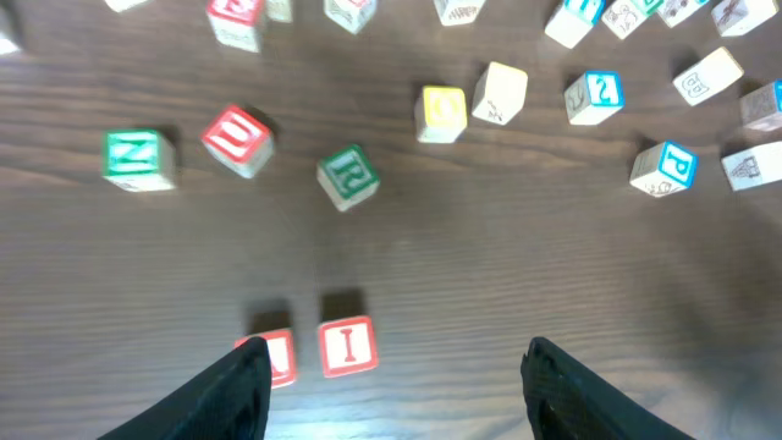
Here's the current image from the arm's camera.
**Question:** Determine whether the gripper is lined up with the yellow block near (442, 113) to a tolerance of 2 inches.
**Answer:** Yes

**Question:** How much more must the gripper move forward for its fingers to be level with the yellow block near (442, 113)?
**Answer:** 212 millimetres or so.

